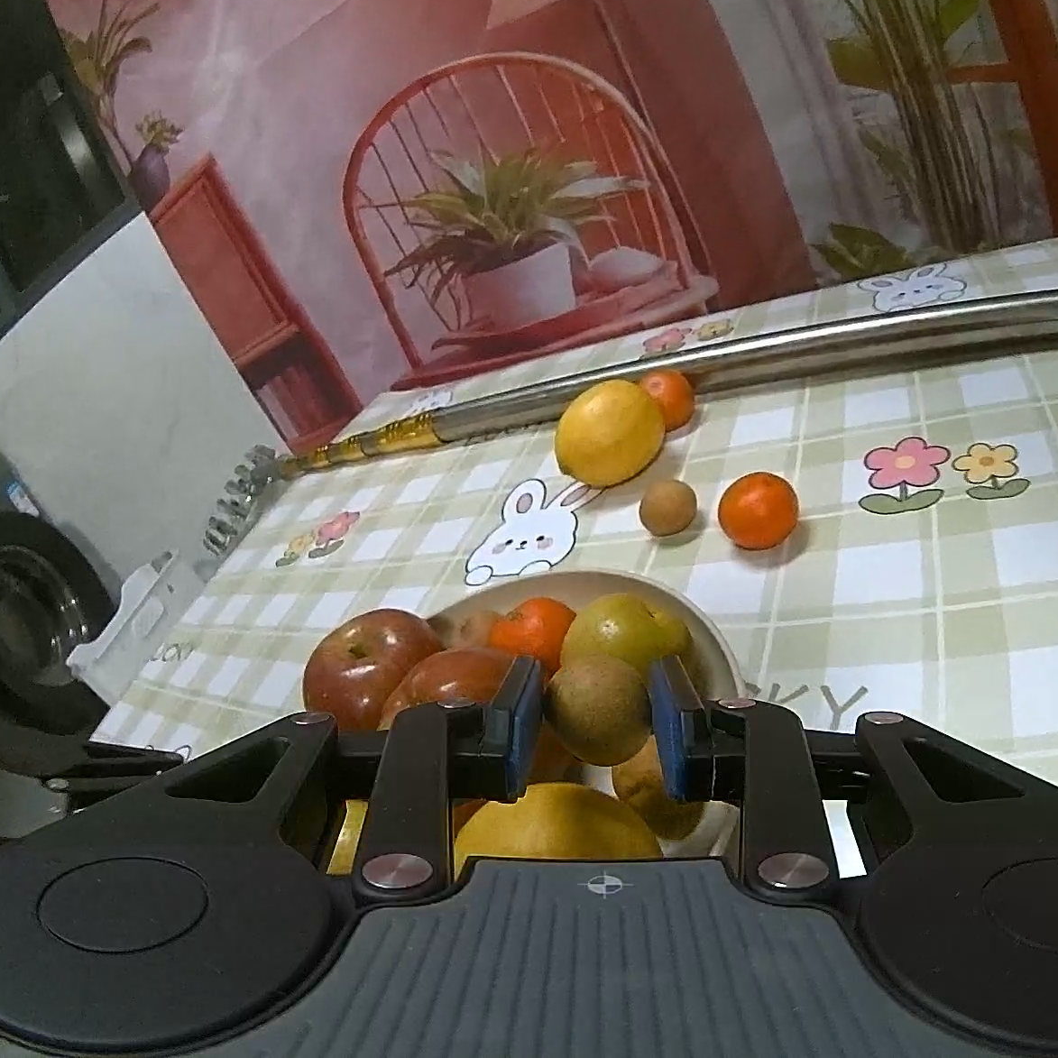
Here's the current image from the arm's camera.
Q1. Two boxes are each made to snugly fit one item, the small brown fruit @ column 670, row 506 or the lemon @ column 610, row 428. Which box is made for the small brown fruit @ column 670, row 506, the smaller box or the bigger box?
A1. The smaller box

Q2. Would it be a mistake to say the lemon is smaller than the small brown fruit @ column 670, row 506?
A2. Yes

